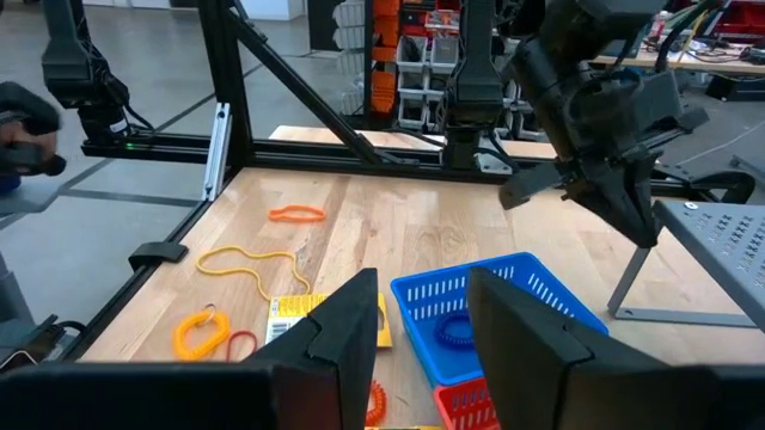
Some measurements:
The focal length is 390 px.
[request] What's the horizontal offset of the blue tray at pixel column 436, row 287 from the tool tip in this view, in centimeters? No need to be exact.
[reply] Right 4 centimeters.
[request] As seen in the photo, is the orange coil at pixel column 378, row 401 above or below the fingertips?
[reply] Below.
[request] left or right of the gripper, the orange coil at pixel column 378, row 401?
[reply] Left.
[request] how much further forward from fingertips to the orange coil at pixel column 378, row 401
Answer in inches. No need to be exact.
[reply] 6 inches.
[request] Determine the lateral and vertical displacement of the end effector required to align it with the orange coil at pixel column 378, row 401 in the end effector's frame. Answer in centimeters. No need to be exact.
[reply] Left 2 centimeters, down 19 centimeters.
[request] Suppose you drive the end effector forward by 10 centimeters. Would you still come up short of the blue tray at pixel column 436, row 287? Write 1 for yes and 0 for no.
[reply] 1
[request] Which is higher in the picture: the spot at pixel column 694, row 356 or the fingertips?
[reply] The fingertips.
